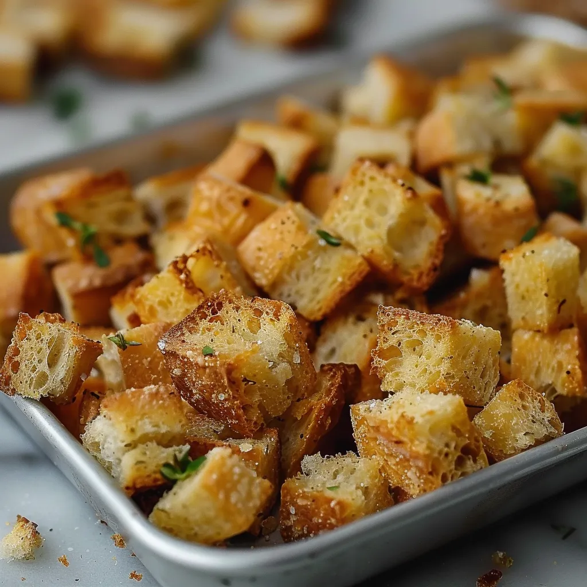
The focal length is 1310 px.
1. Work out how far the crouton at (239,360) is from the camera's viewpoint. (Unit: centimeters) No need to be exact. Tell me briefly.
The estimated depth of the crouton at (239,360) from the camera is 23 centimeters.
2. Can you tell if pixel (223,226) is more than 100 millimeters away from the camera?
Yes
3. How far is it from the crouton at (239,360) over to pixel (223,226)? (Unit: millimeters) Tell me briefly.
Measured in 3D, the distance from the crouton at (239,360) to pixel (223,226) is 55 millimeters.
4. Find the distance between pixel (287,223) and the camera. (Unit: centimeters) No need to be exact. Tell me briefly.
The z-distance from the camera to pixel (287,223) is 26 centimeters.
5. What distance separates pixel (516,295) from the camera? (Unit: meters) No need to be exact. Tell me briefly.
From the viewpoint of this photo, pixel (516,295) is 0.26 meters away.
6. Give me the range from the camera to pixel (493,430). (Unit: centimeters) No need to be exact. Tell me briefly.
The camera sees pixel (493,430) at a depth of 23 centimeters.
